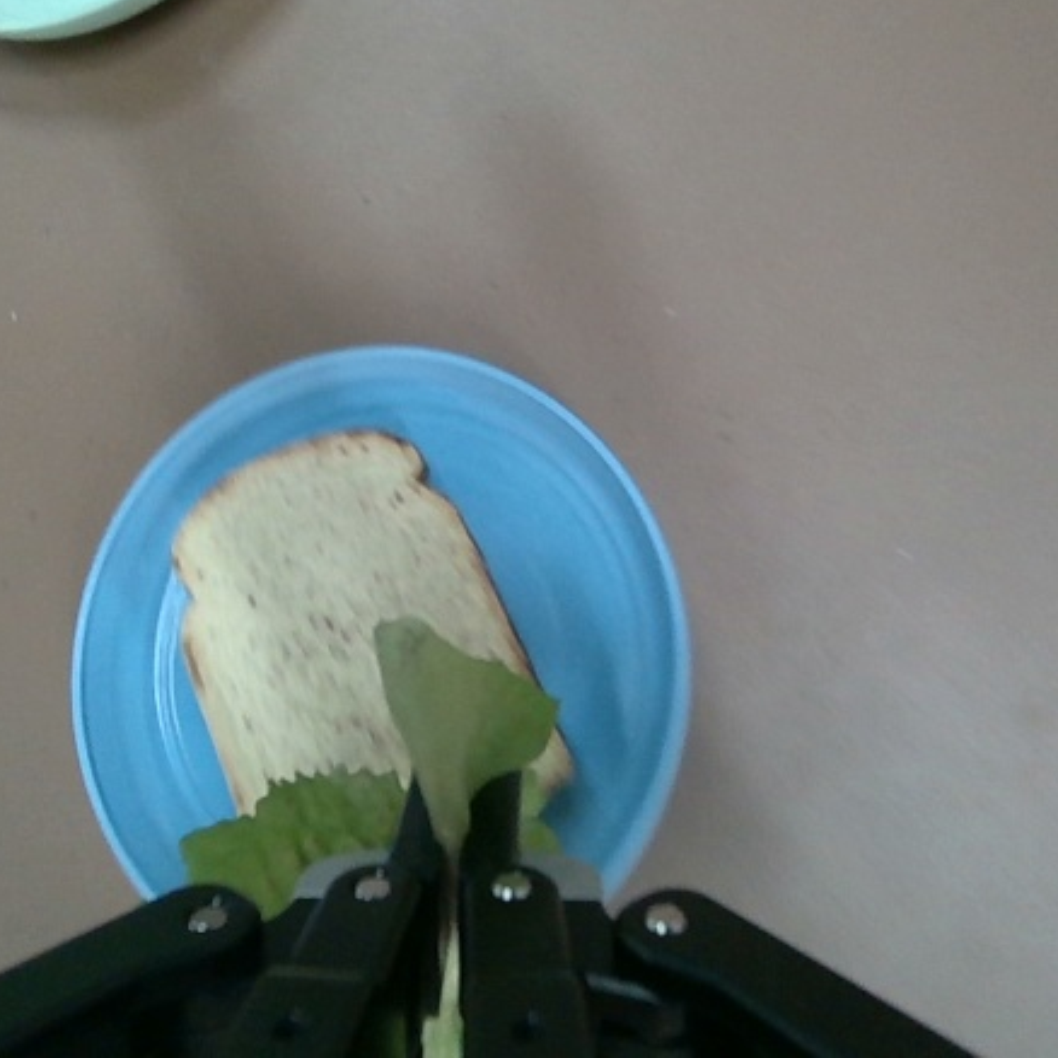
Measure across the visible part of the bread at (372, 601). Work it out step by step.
True size ≈ 9.9 cm
Opposite edges: (189, 675), (481, 558)
Apparent size = √((481 - 189)² + (675 - 558)²) = 315 px
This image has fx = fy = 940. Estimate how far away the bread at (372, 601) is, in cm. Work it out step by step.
Depth = focal length · true size / apparent size = 940 · 9.9 / 315 = 29.5 cm
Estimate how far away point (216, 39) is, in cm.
36.6
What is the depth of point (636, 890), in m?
0.283
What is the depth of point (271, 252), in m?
0.344
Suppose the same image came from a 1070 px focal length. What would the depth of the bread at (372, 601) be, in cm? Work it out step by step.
Depth = focal length · true size / apparent size = 1070 · 9.9 / 315 = 33.6 cm
